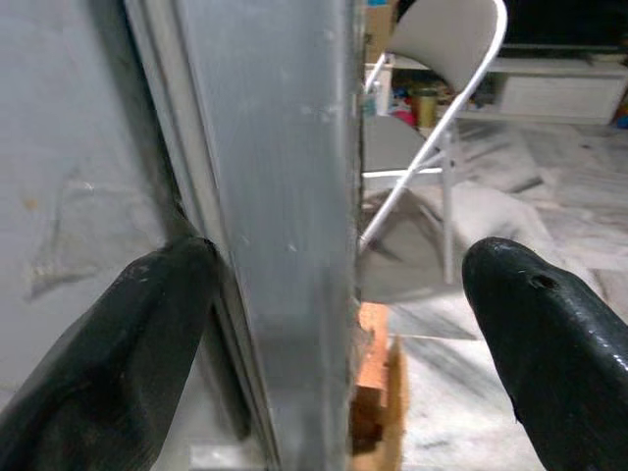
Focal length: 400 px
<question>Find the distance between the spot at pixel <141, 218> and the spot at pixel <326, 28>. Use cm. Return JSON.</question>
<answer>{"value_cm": 5.8}</answer>
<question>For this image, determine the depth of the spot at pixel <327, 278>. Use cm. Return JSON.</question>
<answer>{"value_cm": 10.9}</answer>
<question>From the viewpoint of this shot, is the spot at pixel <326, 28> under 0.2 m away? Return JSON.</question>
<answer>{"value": true}</answer>
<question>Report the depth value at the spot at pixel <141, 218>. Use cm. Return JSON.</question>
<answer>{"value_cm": 9.3}</answer>
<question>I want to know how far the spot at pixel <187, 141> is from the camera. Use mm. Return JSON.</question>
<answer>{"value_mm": 82}</answer>
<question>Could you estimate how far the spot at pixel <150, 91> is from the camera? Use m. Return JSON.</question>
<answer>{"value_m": 0.080}</answer>
